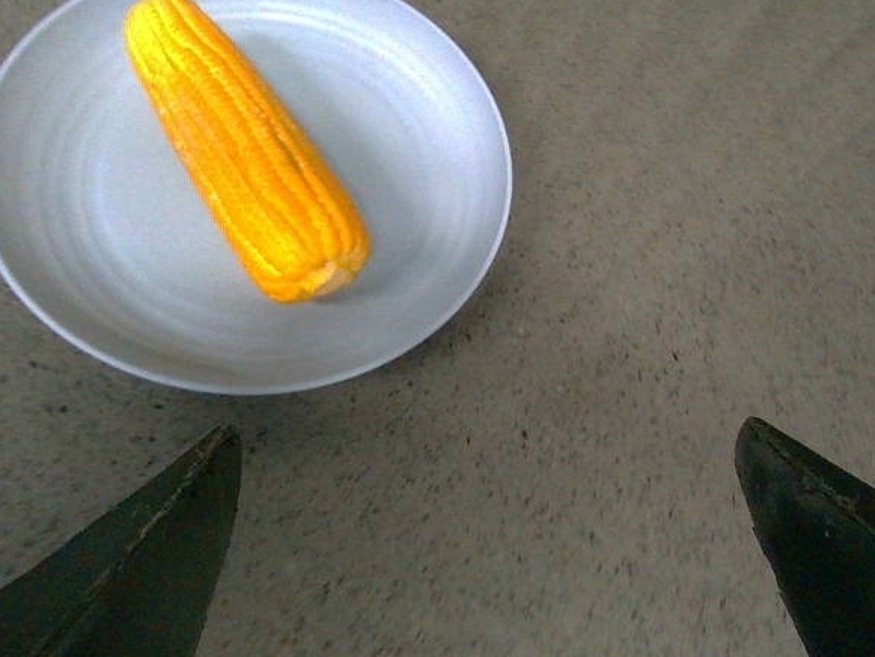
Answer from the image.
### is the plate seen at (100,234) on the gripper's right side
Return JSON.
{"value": false}

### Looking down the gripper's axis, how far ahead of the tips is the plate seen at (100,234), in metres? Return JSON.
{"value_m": 0.15}

